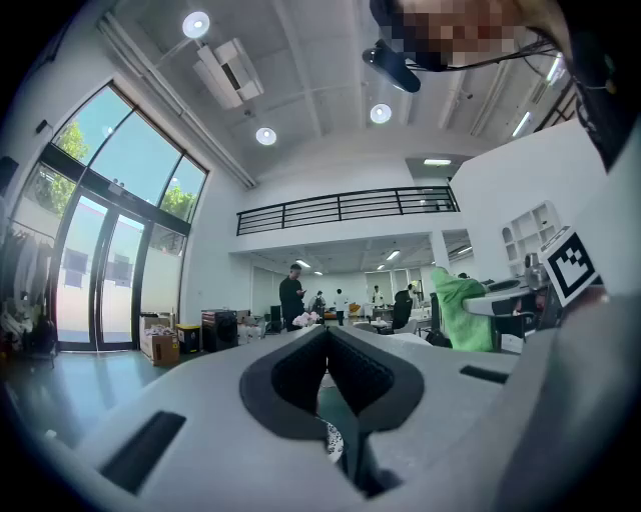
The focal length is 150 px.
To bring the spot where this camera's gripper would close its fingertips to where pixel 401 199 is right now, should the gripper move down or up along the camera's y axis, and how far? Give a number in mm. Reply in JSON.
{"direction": "up", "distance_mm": 1357}

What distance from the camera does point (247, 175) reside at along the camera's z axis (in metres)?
3.87

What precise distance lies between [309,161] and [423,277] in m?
5.85

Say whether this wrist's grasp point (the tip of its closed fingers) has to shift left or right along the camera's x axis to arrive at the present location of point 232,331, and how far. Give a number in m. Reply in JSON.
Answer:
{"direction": "left", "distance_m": 1.830}

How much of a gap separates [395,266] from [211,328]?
5.96 meters

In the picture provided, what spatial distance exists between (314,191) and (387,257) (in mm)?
3054

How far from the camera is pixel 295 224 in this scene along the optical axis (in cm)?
364.3

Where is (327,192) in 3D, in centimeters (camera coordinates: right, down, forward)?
(11.6, -155.4, 365.6)

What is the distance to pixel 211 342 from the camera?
2220 mm

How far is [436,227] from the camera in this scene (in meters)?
2.83

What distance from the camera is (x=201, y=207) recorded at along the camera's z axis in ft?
9.47

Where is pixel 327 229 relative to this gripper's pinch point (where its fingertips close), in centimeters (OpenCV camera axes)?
(9.4, -59.4, 320.4)

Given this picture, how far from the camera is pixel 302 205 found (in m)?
3.72

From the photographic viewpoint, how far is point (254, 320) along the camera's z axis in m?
3.70

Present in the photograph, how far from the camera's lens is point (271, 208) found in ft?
12.75

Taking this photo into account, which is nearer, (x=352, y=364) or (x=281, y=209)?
(x=352, y=364)

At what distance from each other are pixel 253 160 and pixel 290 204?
2.11 meters

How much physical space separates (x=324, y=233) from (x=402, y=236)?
171.4 cm

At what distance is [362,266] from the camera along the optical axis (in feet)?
18.68

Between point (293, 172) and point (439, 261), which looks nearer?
point (439, 261)

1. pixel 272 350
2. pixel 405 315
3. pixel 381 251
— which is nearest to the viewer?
pixel 272 350

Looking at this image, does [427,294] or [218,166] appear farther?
[427,294]

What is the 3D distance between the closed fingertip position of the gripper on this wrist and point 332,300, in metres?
6.19

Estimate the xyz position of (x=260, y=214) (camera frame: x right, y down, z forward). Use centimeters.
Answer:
(-169.2, -108.7, 392.5)

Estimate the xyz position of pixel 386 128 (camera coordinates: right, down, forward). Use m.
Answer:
(1.859, -3.674, 3.469)

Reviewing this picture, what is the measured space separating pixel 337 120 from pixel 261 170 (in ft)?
8.69

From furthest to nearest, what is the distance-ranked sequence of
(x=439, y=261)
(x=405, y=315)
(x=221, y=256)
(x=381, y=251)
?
(x=381, y=251), (x=221, y=256), (x=439, y=261), (x=405, y=315)
